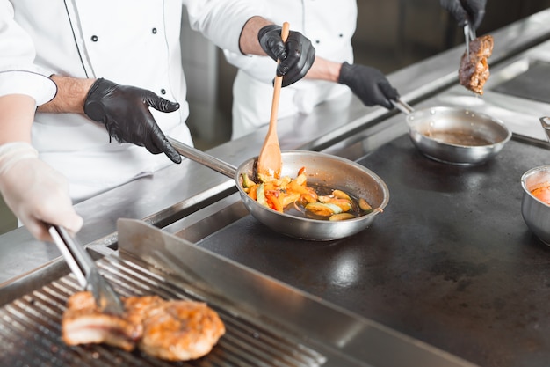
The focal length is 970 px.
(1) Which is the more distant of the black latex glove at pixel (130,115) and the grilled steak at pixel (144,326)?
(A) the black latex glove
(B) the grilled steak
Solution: A
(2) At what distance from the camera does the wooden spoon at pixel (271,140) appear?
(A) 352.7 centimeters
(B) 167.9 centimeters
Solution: B
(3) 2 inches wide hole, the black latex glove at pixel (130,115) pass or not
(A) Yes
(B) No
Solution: B
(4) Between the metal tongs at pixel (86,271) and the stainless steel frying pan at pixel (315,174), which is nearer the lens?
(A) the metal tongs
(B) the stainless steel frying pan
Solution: A
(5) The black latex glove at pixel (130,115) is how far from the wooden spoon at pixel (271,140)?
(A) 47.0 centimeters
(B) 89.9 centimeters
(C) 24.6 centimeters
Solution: C
